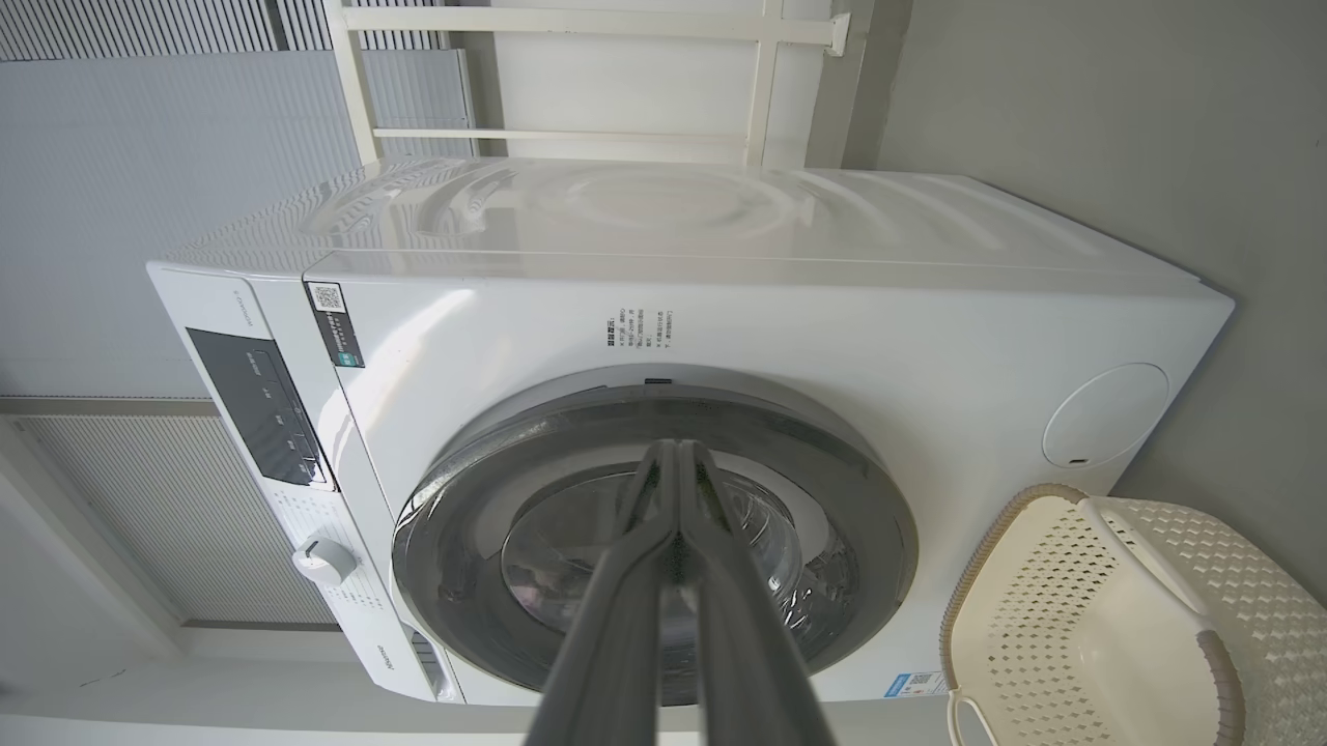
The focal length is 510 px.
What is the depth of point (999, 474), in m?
0.429
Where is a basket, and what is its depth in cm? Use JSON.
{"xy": [1084, 656], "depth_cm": 49.5}
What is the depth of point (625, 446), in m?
0.363
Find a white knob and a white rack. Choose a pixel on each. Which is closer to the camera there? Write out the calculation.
White knob: at (325, 563), depth ≈ 46.5 cm
White rack: at (767, 29), depth ≈ 93.0 cm
Compare the depths: 46.5 < 93.0
Answer: white knob
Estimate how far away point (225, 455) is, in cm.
135.9
